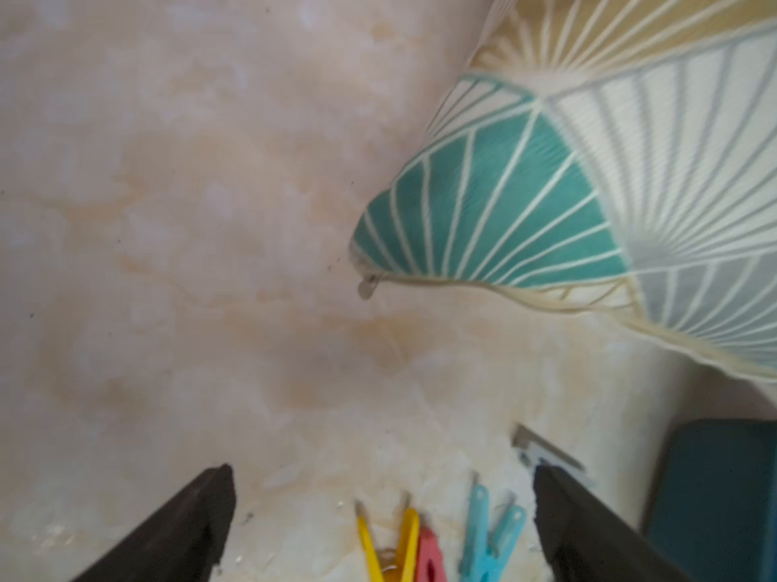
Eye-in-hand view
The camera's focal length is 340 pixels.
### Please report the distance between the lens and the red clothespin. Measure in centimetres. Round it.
17 cm

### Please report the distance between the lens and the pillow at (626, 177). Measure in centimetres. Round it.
10 cm

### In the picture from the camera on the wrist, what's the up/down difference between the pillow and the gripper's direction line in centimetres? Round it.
7 cm up

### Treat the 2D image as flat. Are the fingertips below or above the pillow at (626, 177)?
below

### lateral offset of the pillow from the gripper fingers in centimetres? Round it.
7 cm to the right

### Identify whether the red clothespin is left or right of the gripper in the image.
right

